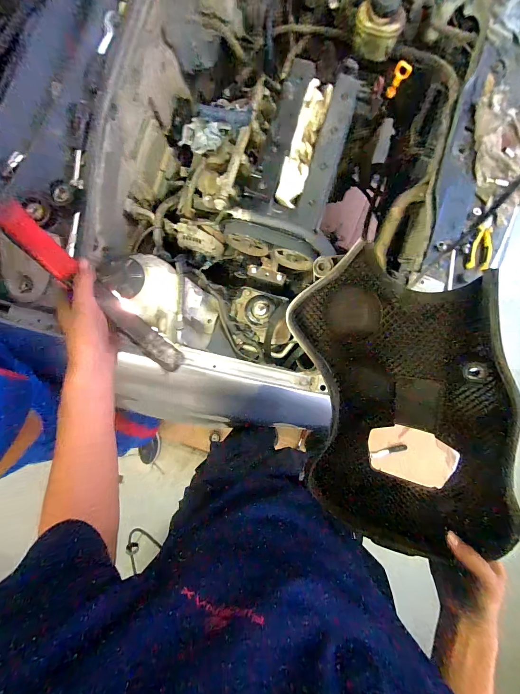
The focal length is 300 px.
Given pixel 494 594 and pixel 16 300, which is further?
pixel 16 300

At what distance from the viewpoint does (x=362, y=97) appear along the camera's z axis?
86.6 cm

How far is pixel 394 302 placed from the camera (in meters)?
0.37

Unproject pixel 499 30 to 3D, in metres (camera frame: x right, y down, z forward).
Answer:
(0.607, -0.802, 0.757)

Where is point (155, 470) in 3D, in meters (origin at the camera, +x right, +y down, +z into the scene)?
(-0.536, 0.634, 1.541)

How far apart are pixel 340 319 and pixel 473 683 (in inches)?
19.13

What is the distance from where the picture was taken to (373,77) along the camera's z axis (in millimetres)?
826

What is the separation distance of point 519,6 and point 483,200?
0.50 metres

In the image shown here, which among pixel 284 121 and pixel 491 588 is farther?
pixel 284 121

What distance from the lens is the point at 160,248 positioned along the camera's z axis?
0.81 meters

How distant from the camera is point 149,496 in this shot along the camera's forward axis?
1.52 meters

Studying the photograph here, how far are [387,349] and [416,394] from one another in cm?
6.8

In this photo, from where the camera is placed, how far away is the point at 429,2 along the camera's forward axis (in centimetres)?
71.3

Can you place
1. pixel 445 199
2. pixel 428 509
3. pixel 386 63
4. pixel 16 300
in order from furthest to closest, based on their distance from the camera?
pixel 386 63, pixel 445 199, pixel 16 300, pixel 428 509

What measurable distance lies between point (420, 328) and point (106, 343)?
0.40 m

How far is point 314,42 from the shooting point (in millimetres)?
877

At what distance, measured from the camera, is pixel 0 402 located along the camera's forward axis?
45.9 cm

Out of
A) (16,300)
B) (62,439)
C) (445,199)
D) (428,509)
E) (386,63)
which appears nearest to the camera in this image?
(62,439)

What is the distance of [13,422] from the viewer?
481 millimetres

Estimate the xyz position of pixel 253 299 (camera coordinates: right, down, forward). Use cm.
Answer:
(-1.7, -12.9, 81.6)

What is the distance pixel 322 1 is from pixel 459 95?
1.495ft

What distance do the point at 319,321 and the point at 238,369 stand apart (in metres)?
0.29
